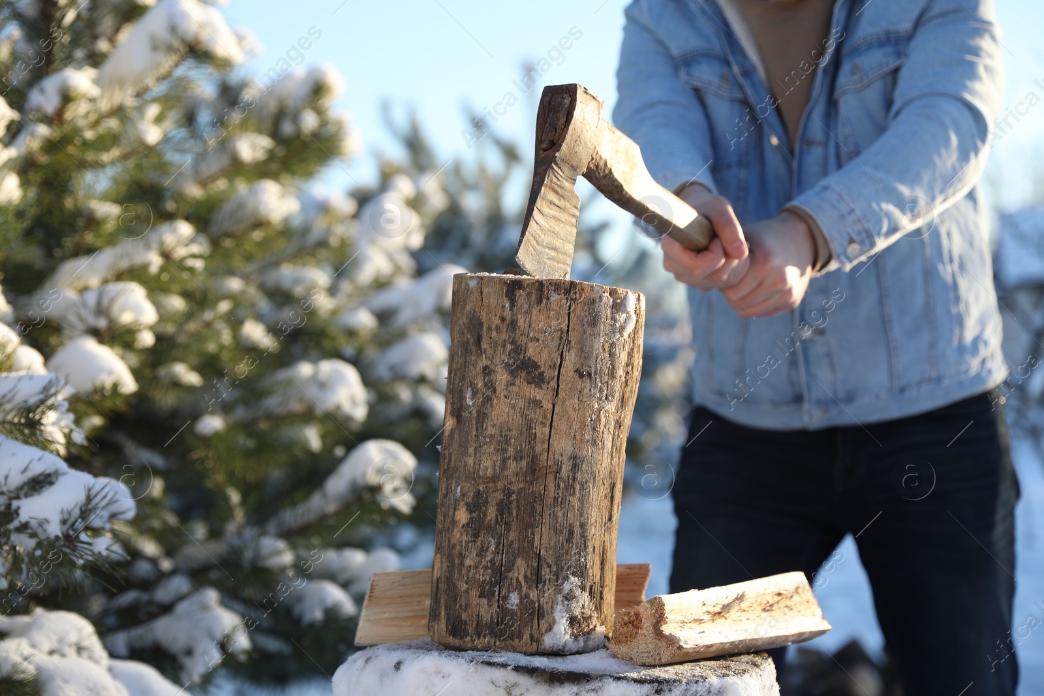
the split firewood at [414, 603] distance to camera	40.0 in
distance camera to the light wood split log at [718, 622]	36.9 in
depth reading for the wooden log at [532, 461]	35.7 in
